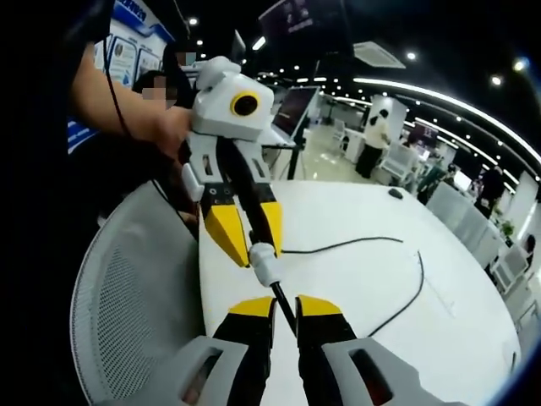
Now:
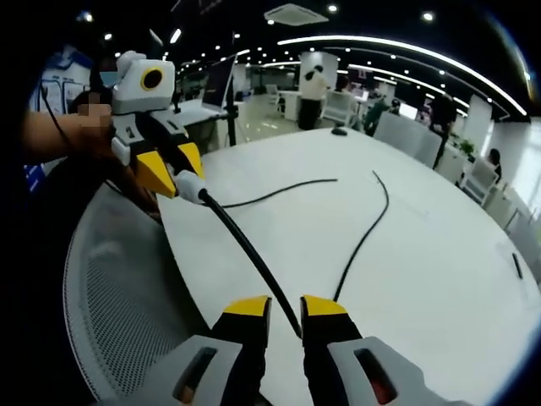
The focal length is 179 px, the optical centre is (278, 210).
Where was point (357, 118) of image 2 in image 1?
[412, 177]
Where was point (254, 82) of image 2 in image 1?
[324, 112]
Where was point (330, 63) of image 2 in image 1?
[399, 113]
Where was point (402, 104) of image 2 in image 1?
[458, 171]
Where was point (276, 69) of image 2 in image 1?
[347, 105]
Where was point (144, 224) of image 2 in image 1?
[182, 236]
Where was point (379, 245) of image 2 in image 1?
[399, 332]
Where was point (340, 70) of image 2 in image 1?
[407, 122]
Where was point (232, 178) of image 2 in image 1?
[284, 217]
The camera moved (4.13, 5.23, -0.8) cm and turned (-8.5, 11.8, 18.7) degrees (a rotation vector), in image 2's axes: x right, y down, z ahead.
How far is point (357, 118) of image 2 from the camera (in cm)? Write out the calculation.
In image 1: (412, 177)
Lens distortion: too large to triangulate
Estimated depth ≈ 295.6 cm
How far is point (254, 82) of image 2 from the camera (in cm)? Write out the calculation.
In image 1: (324, 112)
Lens distortion: too large to triangulate
Estimated depth ≈ 484.4 cm
